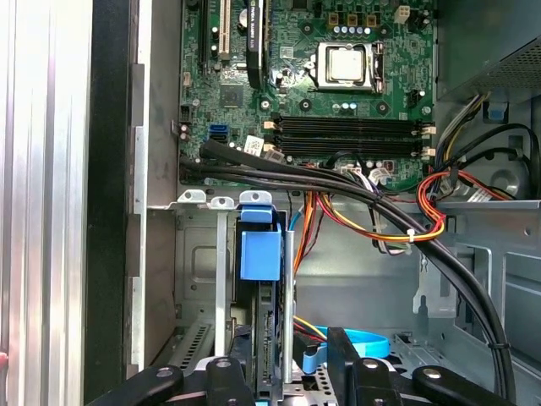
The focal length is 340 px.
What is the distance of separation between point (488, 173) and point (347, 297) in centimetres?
18.9

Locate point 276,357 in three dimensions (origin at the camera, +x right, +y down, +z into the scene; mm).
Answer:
(3, 85, 189)

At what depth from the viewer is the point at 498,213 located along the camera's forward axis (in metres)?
0.232

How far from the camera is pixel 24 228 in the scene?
331 millimetres

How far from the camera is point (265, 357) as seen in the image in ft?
0.607

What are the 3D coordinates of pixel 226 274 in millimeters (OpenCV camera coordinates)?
(-25, 37, 184)

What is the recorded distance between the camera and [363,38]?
322 mm

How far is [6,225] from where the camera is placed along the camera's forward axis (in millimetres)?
330

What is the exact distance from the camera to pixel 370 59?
12.51 inches

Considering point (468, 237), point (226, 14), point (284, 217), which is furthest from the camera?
point (226, 14)

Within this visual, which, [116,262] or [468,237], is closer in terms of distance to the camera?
[116,262]

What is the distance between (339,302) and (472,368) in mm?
123

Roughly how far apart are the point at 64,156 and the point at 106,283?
23.0 centimetres

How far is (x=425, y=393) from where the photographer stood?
3.85 inches

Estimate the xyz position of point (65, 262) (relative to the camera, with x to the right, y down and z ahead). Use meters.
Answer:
(-0.206, 0.056, 0.333)

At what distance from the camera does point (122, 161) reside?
160 millimetres

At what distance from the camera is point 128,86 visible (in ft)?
0.533

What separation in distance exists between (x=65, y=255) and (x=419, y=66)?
398 mm

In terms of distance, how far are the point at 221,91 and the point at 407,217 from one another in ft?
0.663

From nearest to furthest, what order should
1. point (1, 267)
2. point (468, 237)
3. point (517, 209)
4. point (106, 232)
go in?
point (106, 232), point (517, 209), point (468, 237), point (1, 267)

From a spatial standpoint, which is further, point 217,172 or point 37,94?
point 37,94

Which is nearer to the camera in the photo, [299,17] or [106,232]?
[106,232]

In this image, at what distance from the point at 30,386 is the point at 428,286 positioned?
39.5 cm
